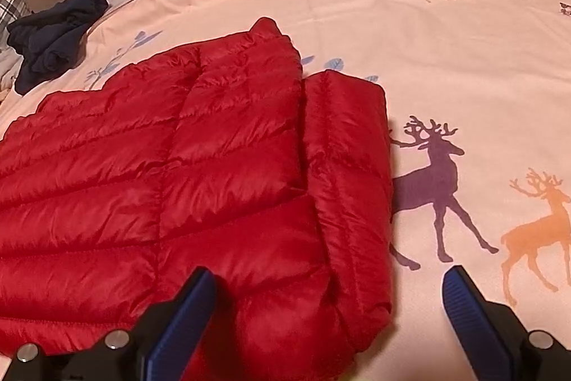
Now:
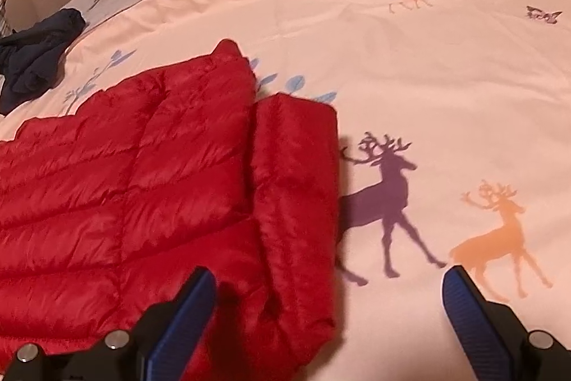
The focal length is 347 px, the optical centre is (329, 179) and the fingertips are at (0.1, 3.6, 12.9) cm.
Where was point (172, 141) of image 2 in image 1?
[216, 114]
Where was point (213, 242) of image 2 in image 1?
[267, 219]
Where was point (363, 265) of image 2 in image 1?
[415, 248]
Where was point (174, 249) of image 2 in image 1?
[221, 226]
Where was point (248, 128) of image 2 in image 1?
[299, 102]
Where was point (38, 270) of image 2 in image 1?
[62, 247]
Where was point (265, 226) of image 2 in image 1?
[320, 204]
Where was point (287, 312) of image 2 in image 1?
[346, 295]
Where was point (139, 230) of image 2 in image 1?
[181, 205]
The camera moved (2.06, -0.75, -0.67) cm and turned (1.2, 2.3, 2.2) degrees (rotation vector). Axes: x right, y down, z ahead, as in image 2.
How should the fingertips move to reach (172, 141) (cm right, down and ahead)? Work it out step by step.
In image 1: (216, 114)
Lens distortion: too large to triangulate
Estimated depth ≈ 18.3 cm
Right of the camera ≈ -9.0 cm
Down from the camera ≈ -2.1 cm
Offset = (right, down, depth) - fingertips = (-9.0, -2.1, 18.3) - (0.1, 3.6, 12.9) = (-9.1, -5.7, 5.4) cm
Would closing now pinch that exact spot? no
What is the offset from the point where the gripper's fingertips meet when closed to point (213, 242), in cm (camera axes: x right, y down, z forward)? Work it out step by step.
In image 1: (267, 219)
Lens distortion: too large to triangulate
Estimated depth ≈ 14.5 cm
Right of the camera ≈ -5.1 cm
Down from the camera ≈ 2.8 cm
Offset = (right, down, depth) - fingertips = (-5.1, 2.8, 14.5) - (0.1, 3.6, 12.9) = (-5.2, -0.8, 1.6) cm
Would closing now pinch that exact spot? no
